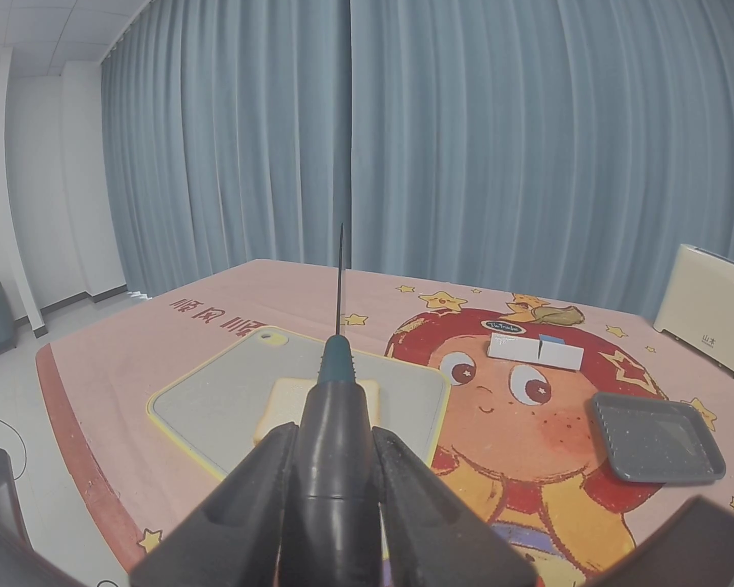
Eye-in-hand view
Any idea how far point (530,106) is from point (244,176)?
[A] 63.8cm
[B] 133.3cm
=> [B]
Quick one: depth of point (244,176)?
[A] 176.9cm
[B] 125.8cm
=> [B]
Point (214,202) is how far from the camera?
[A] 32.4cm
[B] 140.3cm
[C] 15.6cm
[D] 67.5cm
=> [B]
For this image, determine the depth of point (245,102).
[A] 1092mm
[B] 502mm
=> [A]
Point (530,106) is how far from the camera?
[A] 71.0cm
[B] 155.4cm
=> [A]
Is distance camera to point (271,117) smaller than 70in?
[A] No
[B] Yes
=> [B]
